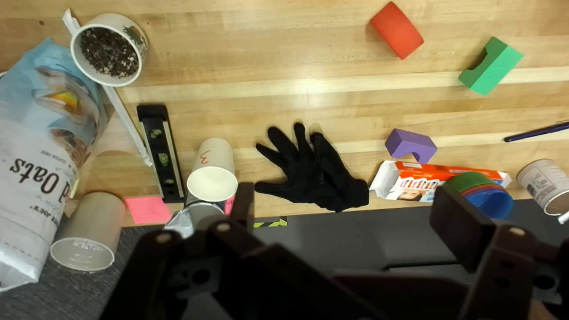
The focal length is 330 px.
Question: Can the camera see the white paper cup right now?
Answer: Yes.

Question: Find the distance between the black glove and the camera. Answer in inches.
Answer: Maybe 23.4 inches.

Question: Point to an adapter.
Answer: I can't answer that: there isn't an adapter in the photo.

Question: Where along the depth axis is the purple arch block, counting from the camera in inches?
Answer: Maybe 22.4 inches.

Question: Find a desk. Give the pixel, then the depth in inches.
Answer: (266, 98), 20.7 inches

